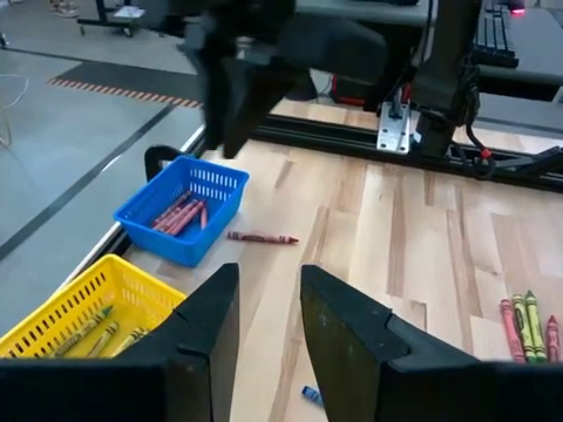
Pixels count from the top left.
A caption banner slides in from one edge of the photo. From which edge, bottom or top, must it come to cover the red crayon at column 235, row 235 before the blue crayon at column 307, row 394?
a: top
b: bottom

a

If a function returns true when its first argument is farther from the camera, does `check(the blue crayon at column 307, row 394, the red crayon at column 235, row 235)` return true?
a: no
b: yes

a

